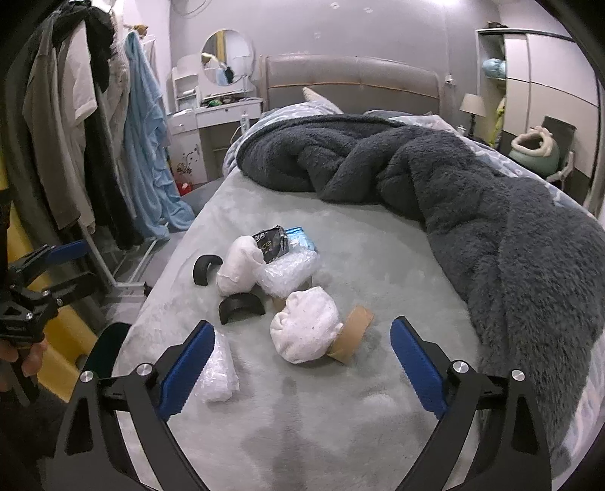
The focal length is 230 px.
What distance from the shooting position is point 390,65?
131.3cm

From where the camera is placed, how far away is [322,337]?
0.17m

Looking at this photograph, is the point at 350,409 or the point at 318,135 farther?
the point at 318,135

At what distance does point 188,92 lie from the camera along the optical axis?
1387 mm

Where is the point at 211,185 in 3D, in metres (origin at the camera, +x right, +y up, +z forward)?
(-0.661, 0.500, 1.548)

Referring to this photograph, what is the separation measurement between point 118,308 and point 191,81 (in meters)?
1.77

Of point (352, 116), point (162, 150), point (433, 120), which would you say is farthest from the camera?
point (433, 120)

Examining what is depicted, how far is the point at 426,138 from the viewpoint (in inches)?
11.66

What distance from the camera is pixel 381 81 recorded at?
4.508 feet

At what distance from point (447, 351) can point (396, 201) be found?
0.906ft

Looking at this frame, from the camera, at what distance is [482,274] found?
0.634 feet

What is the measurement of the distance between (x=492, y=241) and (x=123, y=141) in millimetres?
1372

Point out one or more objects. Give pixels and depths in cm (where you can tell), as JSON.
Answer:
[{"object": "blanket", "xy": [511, 234]}, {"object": "plastic wad", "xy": [217, 374], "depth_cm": 15.3}]

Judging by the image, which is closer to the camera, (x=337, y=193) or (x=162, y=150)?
(x=337, y=193)

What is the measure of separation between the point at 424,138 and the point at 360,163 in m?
0.13

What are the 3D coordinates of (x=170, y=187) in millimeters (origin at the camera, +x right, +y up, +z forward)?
(-819, 416, 1237)

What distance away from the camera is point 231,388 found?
0.15m

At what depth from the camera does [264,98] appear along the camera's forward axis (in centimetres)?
141.9
